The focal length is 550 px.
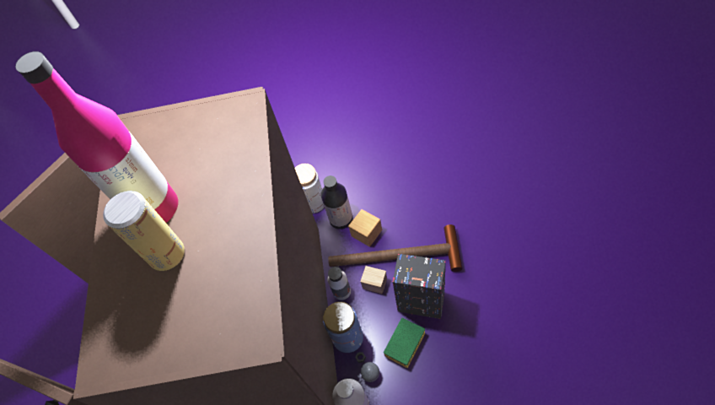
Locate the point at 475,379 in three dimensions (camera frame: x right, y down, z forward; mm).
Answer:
(242, 364, 1135)

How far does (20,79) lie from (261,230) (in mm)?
1454

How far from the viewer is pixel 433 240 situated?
4.299 ft

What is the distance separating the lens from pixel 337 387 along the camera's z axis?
39.53 inches

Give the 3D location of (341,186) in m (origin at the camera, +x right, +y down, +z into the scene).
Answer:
(-0.038, -0.038, 1.259)

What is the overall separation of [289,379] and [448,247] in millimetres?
607

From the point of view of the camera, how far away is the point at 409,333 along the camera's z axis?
117.3cm

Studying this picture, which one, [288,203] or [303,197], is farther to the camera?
[303,197]

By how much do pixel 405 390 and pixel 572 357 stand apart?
1.143 ft

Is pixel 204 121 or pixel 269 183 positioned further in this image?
pixel 204 121

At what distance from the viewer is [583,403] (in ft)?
3.561

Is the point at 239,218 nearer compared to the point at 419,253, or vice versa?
the point at 239,218

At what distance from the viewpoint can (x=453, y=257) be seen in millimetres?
1253

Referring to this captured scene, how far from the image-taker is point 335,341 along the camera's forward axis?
1135mm

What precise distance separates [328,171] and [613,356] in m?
0.789

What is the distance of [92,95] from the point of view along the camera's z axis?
171.1 cm

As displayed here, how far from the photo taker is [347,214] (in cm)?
131.9
